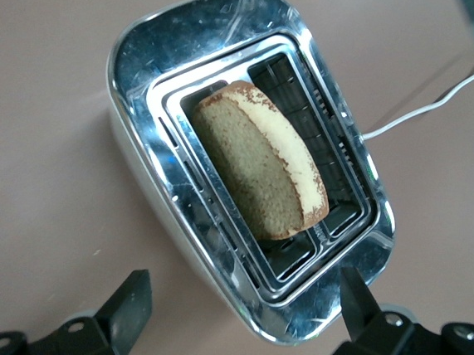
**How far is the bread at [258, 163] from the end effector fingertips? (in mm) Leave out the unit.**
62

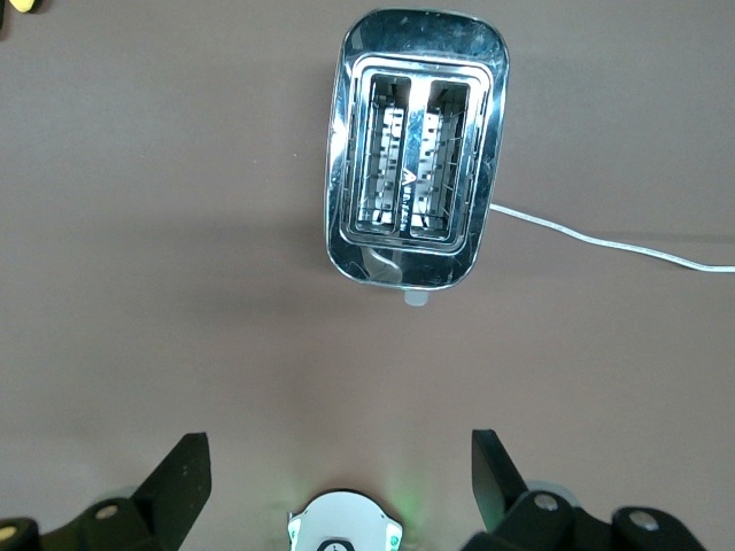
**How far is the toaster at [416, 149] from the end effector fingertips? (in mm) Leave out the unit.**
301

